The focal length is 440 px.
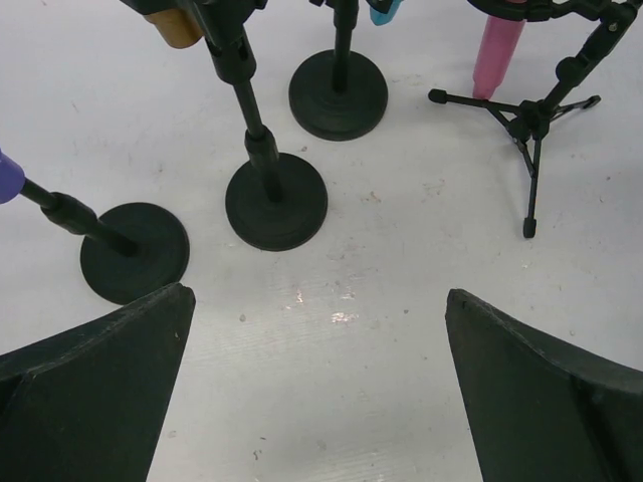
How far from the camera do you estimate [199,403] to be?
0.425m

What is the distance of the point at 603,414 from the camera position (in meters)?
0.061

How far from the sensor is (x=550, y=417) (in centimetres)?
7.6

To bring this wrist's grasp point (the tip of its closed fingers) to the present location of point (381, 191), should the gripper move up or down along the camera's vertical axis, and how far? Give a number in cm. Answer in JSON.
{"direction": "up", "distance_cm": 7.4}

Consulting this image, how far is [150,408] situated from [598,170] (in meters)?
0.534

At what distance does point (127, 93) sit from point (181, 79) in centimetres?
6.5

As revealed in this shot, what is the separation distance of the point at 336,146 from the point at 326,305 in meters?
0.182

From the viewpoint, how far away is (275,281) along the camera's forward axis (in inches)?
17.98

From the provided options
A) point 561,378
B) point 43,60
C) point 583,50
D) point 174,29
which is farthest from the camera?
point 43,60

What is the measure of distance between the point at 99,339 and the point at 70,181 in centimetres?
46.4

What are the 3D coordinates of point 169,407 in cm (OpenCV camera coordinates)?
(-14.9, 16.3, 42.4)

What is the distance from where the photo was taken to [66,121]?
19.97 inches

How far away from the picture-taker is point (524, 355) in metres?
0.087

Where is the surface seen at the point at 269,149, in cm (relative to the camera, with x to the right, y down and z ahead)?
(-4.1, -7.3, 34.8)

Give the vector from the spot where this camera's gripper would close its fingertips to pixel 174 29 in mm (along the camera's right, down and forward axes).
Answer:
(-79, -135, 91)

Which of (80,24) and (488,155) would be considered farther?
(80,24)

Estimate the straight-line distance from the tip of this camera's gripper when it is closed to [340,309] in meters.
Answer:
0.304

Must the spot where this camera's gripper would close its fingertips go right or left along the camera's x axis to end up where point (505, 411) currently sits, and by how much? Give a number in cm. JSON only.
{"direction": "right", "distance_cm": 4.3}

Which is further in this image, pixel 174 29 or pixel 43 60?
pixel 43 60

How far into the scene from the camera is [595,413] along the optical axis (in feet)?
0.206

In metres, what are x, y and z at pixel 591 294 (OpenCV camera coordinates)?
(0.286, 0.057, 0.449)

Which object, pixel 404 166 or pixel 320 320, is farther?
pixel 404 166

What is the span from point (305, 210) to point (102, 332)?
0.371 meters

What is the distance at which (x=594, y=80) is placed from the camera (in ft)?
1.704

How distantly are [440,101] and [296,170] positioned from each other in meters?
0.189

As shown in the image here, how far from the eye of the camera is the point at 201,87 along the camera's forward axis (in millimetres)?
519

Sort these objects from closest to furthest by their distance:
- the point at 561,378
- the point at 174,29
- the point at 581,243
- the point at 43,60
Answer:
the point at 561,378
the point at 174,29
the point at 581,243
the point at 43,60
